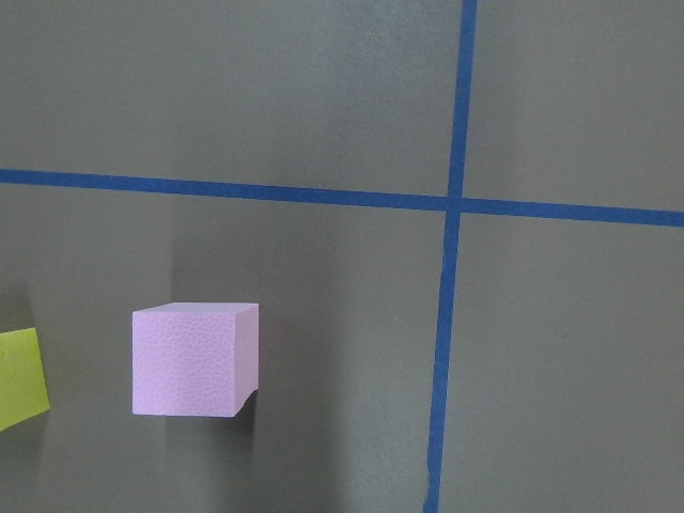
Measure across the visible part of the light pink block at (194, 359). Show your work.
Real size ≈ 8.0 cm
Edge pixels: (133, 359), (258, 359)
Apparent size = 258 - 133 = 125 px
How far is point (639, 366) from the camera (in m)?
0.334
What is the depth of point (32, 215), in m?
0.356
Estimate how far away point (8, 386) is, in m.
0.319
